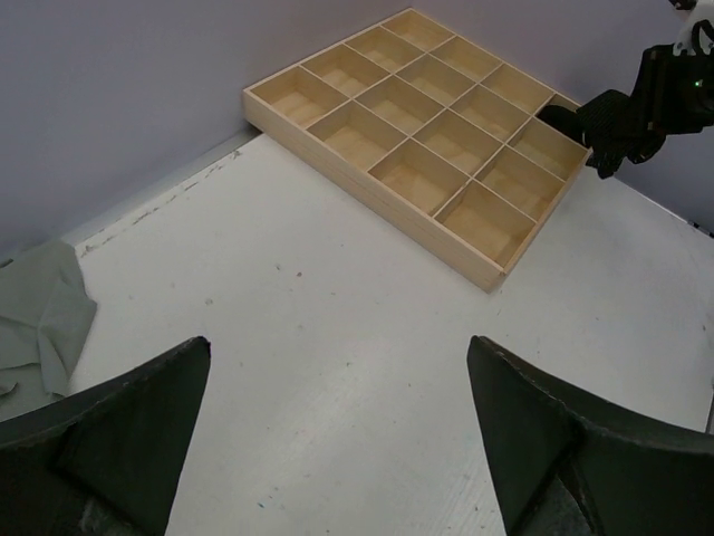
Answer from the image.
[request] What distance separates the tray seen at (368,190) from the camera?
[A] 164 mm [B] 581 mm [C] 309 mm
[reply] [B]
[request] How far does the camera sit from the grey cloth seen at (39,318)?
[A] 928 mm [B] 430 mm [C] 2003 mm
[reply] [B]
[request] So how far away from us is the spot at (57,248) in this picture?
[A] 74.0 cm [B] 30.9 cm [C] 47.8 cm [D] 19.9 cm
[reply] [C]
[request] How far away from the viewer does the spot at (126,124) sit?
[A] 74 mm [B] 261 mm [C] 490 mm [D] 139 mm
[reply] [C]
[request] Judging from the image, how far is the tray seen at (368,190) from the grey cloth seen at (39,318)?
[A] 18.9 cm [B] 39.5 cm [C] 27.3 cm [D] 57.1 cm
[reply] [B]
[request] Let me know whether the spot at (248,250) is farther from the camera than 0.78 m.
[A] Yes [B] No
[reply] [B]
